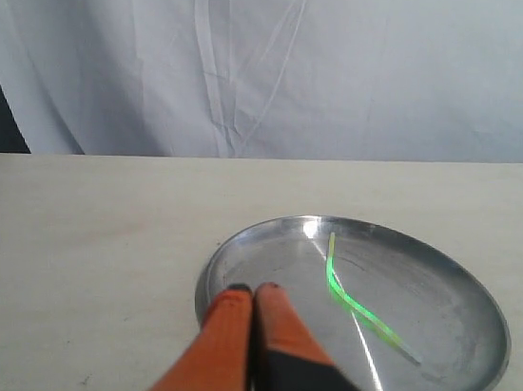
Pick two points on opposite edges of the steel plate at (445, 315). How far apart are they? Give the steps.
Actual span ≈ 26.8 cm
Edge pixels: (230, 238), (500, 376)
Span in the image = √((500 - 230)² + (376 - 238)²) = 303 px
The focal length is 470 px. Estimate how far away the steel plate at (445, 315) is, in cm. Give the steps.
Distance = focal length × actual span / span in the image = 470 × 26.8 / 303 = 41.6 cm
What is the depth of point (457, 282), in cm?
47.2
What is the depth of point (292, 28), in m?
0.809
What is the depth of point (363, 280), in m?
0.479
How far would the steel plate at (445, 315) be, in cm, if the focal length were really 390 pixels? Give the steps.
Distance = focal length × actual span / span in the image = 390 × 26.8 / 303 = 34.5 cm
